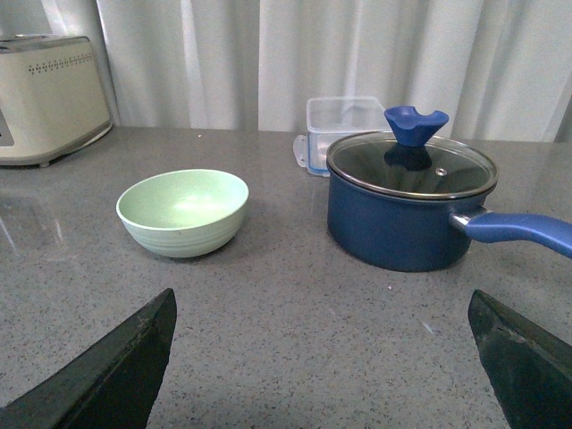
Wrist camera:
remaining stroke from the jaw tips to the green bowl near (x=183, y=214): 29 centimeters
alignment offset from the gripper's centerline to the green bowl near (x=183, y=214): left 13 centimeters, down 14 centimeters
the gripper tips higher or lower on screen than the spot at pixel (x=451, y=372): higher
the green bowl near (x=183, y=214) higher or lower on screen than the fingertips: higher
